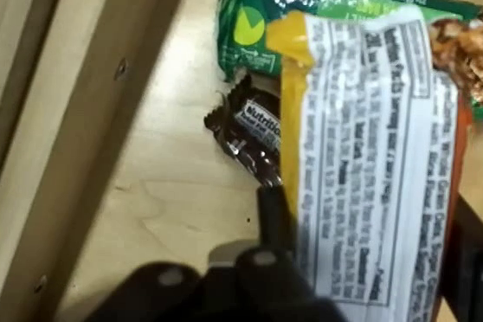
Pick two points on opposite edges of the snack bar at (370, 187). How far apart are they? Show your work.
Actual size ~ 3.7 cm
Endpoints: (289, 195), (452, 180)
Size in the image = sqrt((452 - 289)**2 + (195 - 180)**2) = 164 px
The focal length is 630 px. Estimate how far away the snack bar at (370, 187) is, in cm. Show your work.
Distance from the camera = focal length * actual size / size in the image = 630 * 3.7 / 164 = 14.2 cm
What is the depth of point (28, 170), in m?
0.19
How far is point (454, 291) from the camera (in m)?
0.14
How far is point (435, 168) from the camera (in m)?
0.14
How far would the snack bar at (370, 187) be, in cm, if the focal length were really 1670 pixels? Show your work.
Distance from the camera = focal length * actual size / size in the image = 1670 * 3.7 / 164 = 37.7 cm
